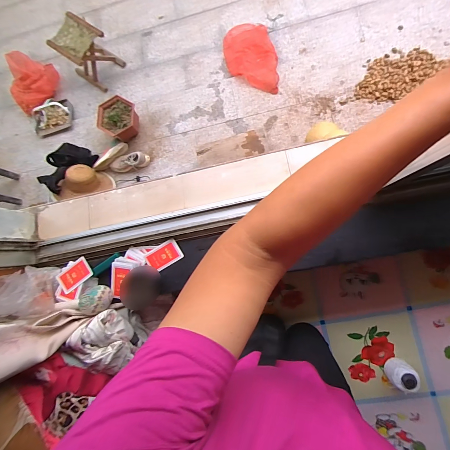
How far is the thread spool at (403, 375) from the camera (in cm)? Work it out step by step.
Opposite edges: (386, 361), (418, 390)
Real span ≈ 13.2 cm
Span in pixels = sqrt((418 - 386)^2 + (390 - 361)^2) = 43 px
Focal length ≈ 270 px
Distance from the camera = focal length * real span / span in pixels = 270 * 13.2 / 43 = 82.9 cm
